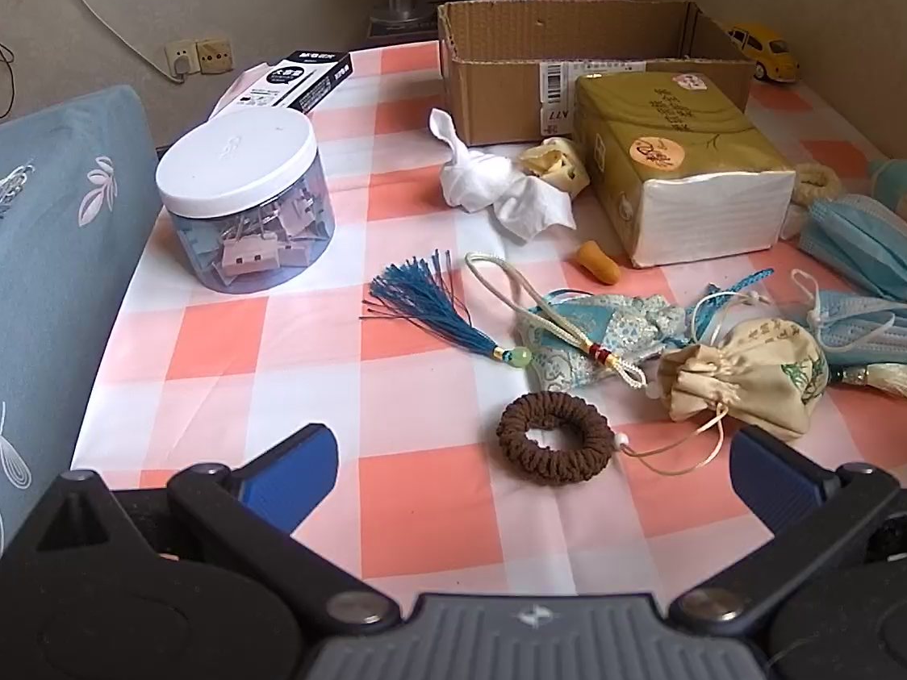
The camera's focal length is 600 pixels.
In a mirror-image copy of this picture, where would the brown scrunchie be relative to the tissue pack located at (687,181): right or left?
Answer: right
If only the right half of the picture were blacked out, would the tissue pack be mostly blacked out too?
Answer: yes
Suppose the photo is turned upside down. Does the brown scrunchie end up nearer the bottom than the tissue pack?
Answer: no
